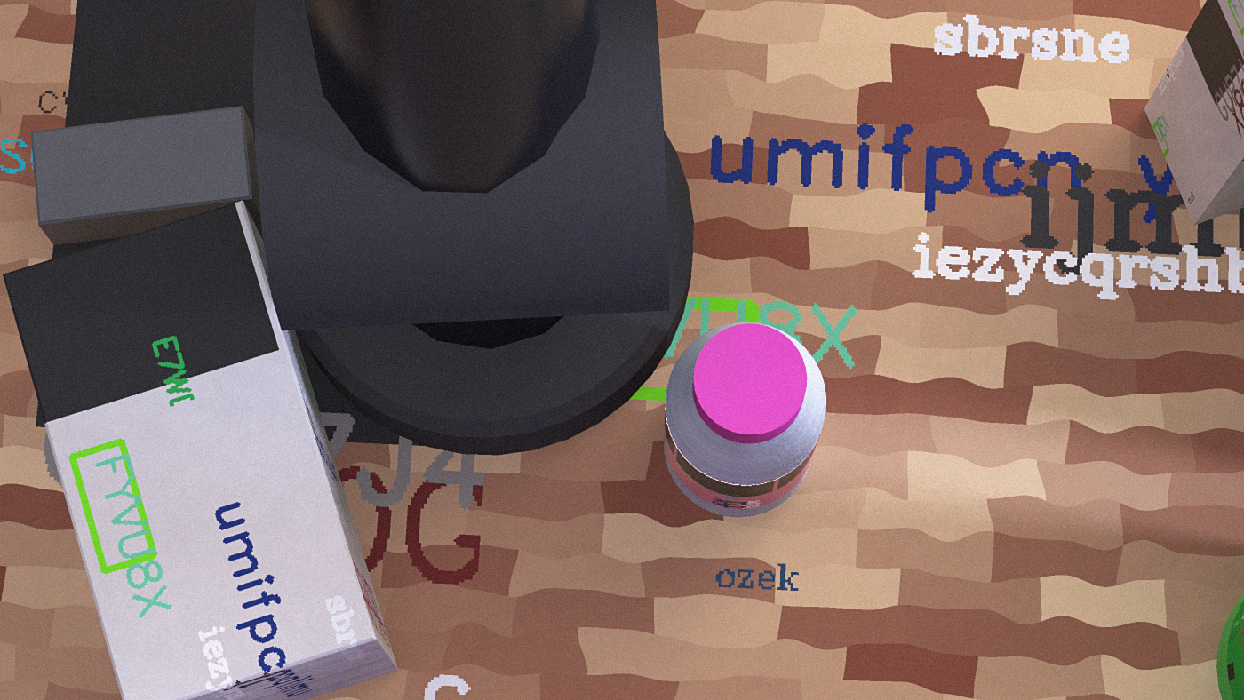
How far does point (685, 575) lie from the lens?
0.834m

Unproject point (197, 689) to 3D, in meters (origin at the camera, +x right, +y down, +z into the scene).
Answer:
(-0.112, 0.089, 0.752)

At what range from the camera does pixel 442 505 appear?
83.9 centimetres

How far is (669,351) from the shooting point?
849mm

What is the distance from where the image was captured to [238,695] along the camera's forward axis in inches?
30.47

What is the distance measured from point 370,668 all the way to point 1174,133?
28.2cm

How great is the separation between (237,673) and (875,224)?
0.786 ft

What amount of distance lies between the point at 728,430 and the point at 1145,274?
170mm

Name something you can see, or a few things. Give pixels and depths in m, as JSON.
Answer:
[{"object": "box", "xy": [197, 467], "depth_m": 0.765}]

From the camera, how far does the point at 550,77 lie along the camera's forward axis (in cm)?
67.6

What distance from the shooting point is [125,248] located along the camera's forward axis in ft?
2.555

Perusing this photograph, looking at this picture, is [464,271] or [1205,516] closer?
[464,271]

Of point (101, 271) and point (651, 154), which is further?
point (101, 271)

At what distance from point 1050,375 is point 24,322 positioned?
0.298 metres

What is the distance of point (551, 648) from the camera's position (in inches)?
32.65

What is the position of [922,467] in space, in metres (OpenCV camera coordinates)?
(0.088, 0.035, 0.841)

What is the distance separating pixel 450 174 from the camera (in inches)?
27.27

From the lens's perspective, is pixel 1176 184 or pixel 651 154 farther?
pixel 1176 184
